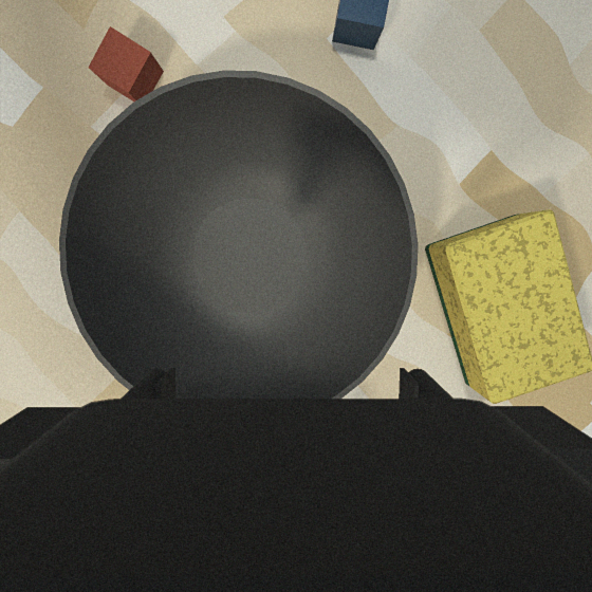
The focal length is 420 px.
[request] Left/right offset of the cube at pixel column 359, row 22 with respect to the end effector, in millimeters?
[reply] 39 mm right
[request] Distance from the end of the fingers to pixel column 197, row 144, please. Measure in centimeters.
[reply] about 15.0 cm
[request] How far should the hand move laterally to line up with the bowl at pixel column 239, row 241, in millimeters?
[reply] 30 mm left
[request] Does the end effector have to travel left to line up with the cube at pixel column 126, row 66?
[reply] yes
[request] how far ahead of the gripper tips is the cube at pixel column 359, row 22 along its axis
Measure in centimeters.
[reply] about 9.9 cm
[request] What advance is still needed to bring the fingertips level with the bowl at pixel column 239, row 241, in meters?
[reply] about 0.117 m
